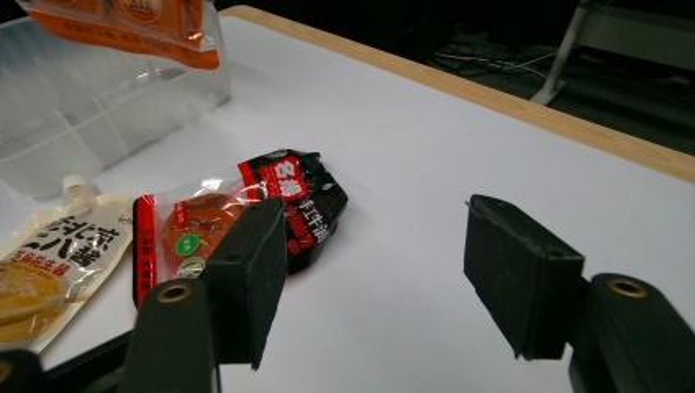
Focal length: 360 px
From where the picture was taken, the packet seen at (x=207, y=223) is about 9.8 inches away.
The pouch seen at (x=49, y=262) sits 9.3 inches from the camera.
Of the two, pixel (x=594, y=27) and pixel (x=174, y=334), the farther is pixel (x=594, y=27).
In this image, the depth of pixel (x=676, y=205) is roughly 10.9 inches.
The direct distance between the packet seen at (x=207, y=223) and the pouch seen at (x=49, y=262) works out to 4.1 inches.
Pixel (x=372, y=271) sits 9.7 inches from the camera.
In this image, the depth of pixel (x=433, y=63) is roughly 71.9 inches.
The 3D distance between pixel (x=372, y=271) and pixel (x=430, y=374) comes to 2.9 inches.
